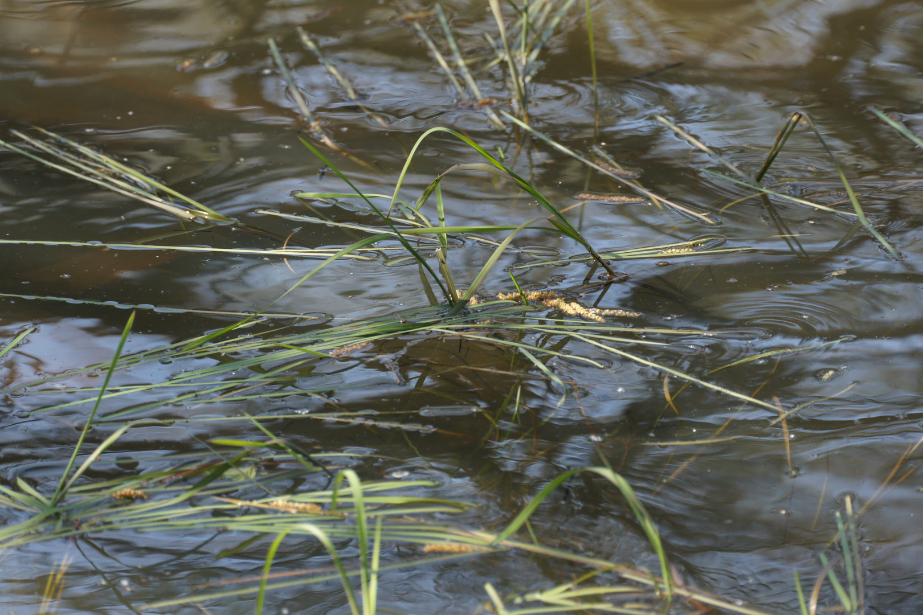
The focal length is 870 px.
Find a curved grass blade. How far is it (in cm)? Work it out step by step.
Position in the image: (510, 174)
Edge pixels: (417, 141), (615, 274)
Size in pixels = √((615 − 417)² + (274 − 141)²) = 239 px
True size ≈ 18.0 cm
Depth = focal length × true size / size in pixels = 870 × 18.0 / 239 = 65.5 cm
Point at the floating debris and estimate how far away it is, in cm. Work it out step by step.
Position in the image: (565, 305)
Edge pixels: (498, 294), (638, 314)
Size in pixels = √((638 − 498)² + (314 − 294)²) = 141 px
True size ≈ 11.7 cm
Depth = focal length × true size / size in pixels = 870 × 11.7 / 141 = 72.2 cm
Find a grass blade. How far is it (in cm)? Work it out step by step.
Position in the image: (89, 422)
Edge pixels: (54, 505), (134, 314)
Size in pixels = √((134 − 54)² + (505 − 314)²) = 207 px
True size ≈ 13.4 cm
Depth = focal length × true size / size in pixels = 870 × 13.4 / 207 = 56.3 cm
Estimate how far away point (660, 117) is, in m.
0.995
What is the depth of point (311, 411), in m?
0.648
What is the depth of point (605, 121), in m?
0.997
